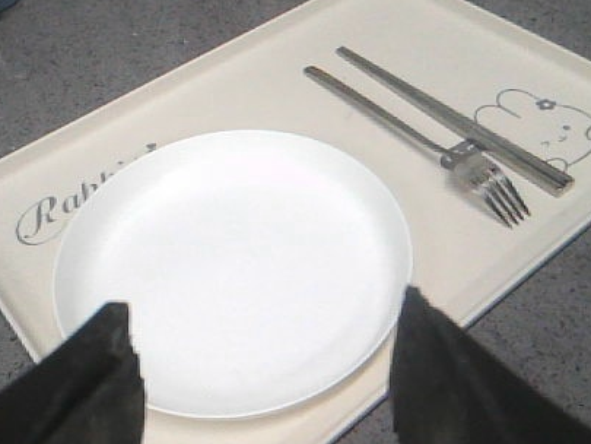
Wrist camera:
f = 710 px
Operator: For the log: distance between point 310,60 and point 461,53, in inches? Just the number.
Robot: 4.1
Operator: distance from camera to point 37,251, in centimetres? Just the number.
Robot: 39.7
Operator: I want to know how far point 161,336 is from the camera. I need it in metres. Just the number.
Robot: 0.354
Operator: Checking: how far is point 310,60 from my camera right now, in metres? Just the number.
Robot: 0.499
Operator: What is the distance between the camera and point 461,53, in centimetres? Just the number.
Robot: 49.4
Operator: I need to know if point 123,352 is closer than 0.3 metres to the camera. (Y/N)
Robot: Y
